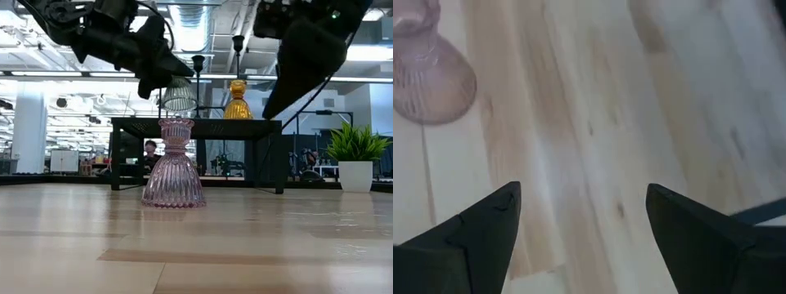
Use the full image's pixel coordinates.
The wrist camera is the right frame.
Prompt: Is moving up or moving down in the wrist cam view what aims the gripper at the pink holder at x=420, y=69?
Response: up

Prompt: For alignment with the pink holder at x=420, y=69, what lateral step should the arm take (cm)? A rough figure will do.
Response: left 10

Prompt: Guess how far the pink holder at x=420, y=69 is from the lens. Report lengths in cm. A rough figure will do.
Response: 17

